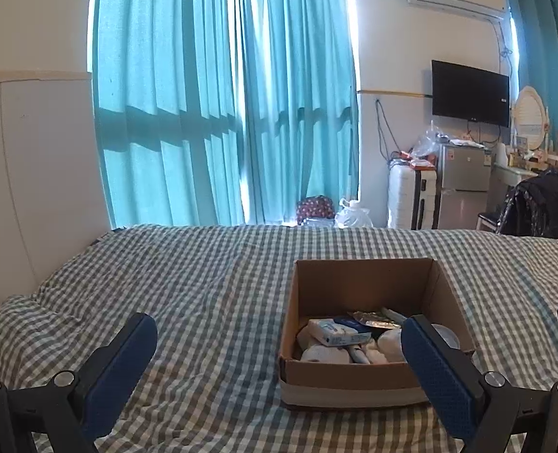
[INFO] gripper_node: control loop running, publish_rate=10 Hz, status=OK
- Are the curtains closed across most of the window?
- Yes, the curtains cover most of the window.
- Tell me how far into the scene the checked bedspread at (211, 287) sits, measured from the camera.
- 53.1 cm.
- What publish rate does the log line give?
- 10 Hz
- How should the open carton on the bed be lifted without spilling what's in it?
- Support it from both sides or underneath and keep it level, since its top is open.
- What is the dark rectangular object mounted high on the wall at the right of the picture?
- It is a flat-screen television.
